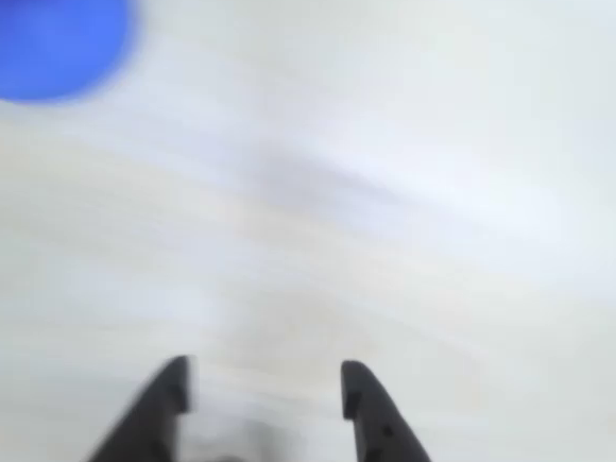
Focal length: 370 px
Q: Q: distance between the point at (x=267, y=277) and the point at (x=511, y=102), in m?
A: Approximately 0.128 meters.
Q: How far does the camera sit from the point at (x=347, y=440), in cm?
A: The depth is 15.8 centimeters.
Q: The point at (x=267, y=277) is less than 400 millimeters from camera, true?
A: yes
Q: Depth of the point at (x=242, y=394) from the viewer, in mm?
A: Around 152 millimeters.
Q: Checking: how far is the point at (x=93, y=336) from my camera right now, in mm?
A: Estimated at 145 millimeters.
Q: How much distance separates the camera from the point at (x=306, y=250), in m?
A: I'd estimate 0.160 meters.
